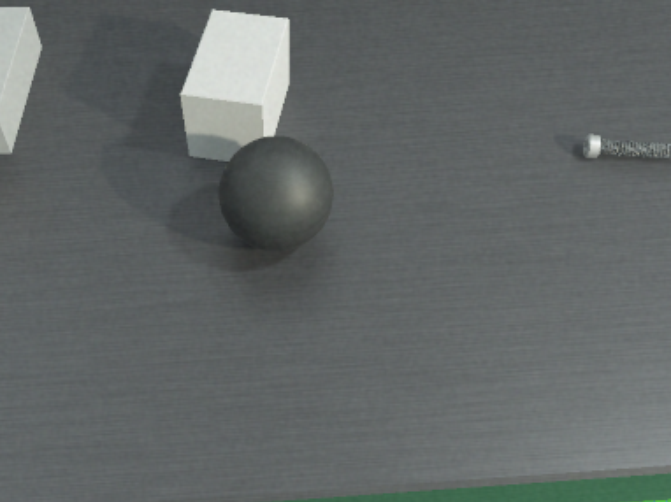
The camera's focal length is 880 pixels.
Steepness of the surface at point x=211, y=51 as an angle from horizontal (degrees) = 0
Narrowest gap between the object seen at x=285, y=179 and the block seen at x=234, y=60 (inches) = 0.5
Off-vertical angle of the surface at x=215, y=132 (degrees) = 0
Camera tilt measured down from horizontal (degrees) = 53
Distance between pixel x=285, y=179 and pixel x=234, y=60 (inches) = 2.7
